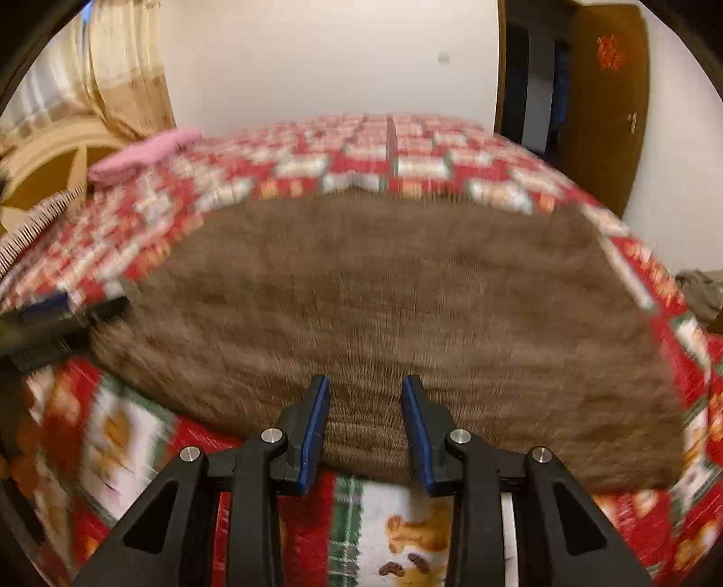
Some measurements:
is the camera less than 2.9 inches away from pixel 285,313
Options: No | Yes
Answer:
No
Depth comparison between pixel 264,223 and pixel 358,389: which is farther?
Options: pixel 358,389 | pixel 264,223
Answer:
pixel 264,223
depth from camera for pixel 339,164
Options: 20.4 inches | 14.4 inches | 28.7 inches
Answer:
14.4 inches
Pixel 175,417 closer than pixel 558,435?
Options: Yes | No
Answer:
No
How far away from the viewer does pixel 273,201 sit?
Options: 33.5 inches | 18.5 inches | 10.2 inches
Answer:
10.2 inches
